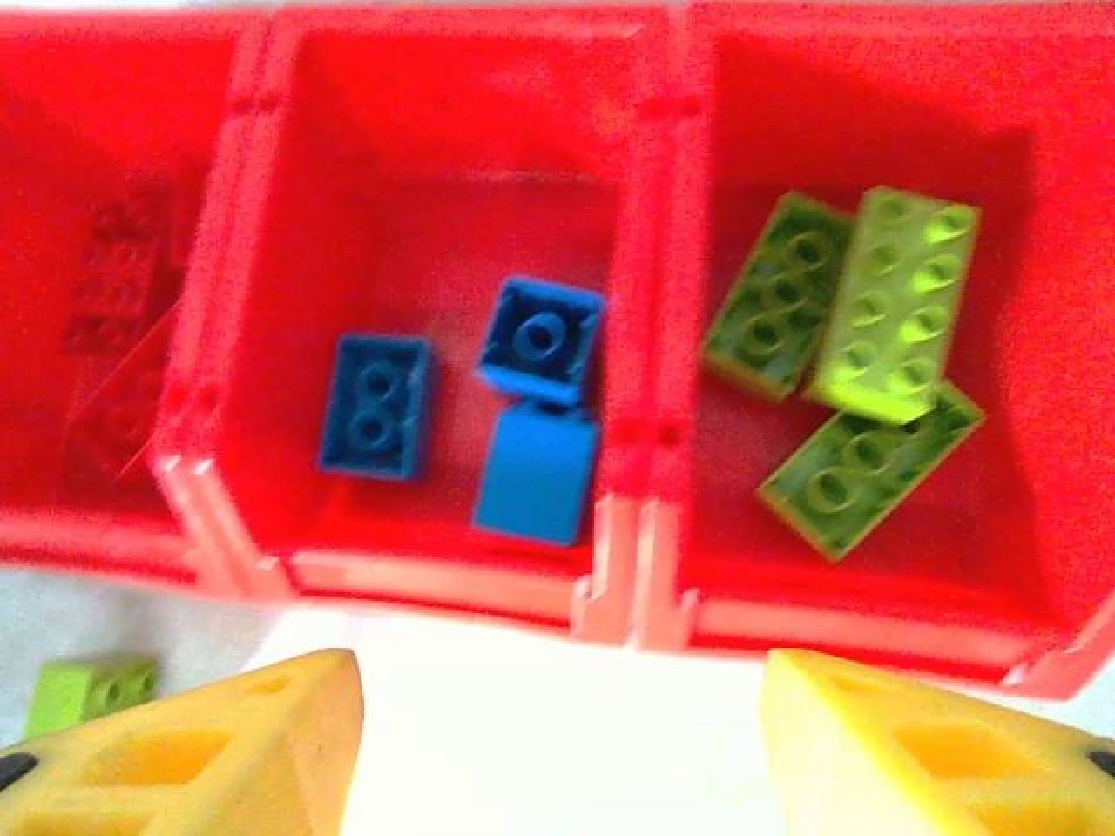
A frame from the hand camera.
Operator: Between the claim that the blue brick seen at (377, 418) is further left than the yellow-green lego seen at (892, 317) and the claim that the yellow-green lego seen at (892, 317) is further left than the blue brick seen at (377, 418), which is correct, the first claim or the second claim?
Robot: The first claim.
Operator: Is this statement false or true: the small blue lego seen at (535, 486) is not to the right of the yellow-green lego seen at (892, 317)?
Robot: True.
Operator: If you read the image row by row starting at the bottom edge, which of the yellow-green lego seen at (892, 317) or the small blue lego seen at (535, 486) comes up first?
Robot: The small blue lego.
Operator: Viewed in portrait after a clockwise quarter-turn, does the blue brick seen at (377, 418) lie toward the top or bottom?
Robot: Top.
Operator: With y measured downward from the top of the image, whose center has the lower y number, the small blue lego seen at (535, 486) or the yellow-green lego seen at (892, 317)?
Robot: The yellow-green lego.
